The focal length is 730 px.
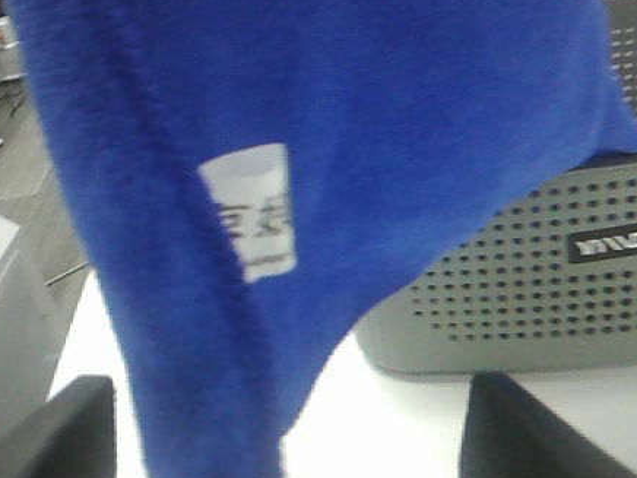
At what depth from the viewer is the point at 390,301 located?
45.3cm

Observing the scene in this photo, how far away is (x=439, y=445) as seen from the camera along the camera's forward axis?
1.482 feet

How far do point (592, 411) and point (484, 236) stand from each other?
13.6cm

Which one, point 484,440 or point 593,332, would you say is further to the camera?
point 593,332

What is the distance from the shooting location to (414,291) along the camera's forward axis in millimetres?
447

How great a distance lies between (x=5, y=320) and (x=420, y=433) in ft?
3.100

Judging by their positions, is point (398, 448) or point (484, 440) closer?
point (484, 440)

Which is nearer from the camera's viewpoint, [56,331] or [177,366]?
[177,366]

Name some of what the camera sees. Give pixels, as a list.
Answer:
- small white tag (253,211)

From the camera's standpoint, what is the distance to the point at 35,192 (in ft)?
7.358

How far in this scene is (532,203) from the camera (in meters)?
0.406

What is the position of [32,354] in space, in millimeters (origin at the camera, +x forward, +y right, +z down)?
(1299, -513, 207)

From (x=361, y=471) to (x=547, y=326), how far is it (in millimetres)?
145

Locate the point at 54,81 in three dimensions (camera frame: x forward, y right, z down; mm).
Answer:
(114, -42, -25)

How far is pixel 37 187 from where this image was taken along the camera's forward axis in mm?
2272

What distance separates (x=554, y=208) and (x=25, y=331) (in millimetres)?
1094

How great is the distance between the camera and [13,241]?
127.5cm

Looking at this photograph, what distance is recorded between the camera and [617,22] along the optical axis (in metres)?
0.634
